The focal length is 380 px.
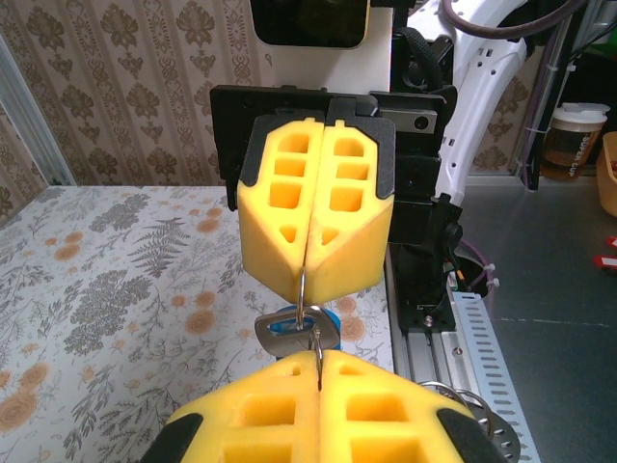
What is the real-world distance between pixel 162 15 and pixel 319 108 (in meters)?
0.649

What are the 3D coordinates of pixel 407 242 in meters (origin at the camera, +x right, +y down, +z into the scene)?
(0.046, 0.005, 0.182)

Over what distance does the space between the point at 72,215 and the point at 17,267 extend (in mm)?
144

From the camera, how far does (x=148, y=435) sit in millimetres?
395

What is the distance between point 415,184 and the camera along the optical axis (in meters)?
0.169

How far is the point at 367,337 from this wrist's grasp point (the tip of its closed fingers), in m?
0.406

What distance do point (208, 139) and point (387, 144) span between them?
722mm

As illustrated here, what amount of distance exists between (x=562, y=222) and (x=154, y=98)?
79.4cm

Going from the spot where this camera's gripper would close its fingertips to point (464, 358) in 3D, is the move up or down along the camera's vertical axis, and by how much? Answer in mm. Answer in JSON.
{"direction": "down", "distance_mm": 118}

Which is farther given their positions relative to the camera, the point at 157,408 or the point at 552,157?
the point at 552,157

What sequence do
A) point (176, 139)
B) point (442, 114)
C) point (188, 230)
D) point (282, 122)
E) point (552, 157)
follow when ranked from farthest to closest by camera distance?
point (176, 139) → point (552, 157) → point (188, 230) → point (442, 114) → point (282, 122)

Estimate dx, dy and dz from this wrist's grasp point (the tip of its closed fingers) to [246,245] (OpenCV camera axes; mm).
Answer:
(-23, -30, 27)

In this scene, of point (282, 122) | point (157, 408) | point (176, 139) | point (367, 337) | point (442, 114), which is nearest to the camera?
point (282, 122)

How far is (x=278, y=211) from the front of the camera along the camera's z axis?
0.112 metres

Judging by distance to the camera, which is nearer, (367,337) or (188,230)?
(367,337)

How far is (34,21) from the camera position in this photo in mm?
672

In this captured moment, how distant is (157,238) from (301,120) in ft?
1.909

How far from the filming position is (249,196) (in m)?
0.115

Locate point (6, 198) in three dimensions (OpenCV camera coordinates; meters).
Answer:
(-0.621, -0.069, 0.755)

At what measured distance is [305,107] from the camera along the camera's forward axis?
0.504ft

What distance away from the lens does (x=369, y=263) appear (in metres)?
0.118

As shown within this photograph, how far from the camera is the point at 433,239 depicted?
17.73 inches

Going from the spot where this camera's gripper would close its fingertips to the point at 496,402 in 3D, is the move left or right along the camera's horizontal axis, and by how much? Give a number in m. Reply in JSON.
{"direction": "right", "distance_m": 0.200}

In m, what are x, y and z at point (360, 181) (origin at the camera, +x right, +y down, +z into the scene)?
(0.015, -0.016, 0.119)

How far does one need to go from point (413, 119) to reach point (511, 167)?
0.710 meters

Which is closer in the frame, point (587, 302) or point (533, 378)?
point (533, 378)

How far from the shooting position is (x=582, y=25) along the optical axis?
0.581 metres
